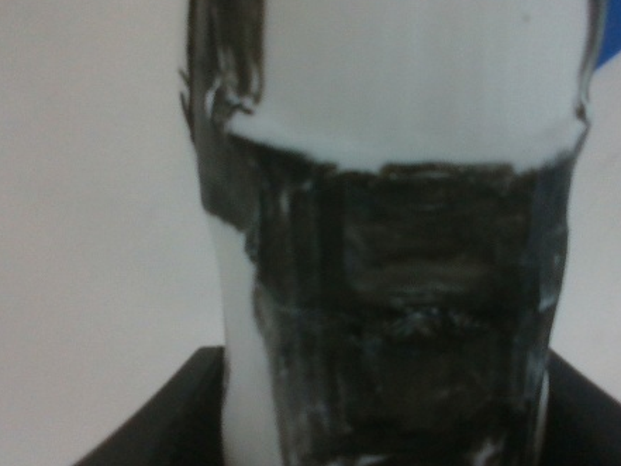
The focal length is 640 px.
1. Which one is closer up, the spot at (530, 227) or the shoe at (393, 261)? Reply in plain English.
For the spot at (530, 227) versus the shoe at (393, 261), closer to the camera is the shoe at (393, 261).
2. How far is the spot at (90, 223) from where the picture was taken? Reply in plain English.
The spot at (90, 223) has a depth from the camera of 8 inches.
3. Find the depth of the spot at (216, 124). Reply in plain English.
The camera depth at the spot at (216, 124) is 3 inches.
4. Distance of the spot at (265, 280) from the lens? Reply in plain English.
Looking through the camera, the spot at (265, 280) is about 3 inches away.
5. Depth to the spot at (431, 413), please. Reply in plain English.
The spot at (431, 413) lies at roughly 3 inches from the camera.
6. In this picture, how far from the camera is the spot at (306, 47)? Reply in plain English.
From the viewpoint of this photo, the spot at (306, 47) is 3 inches away.
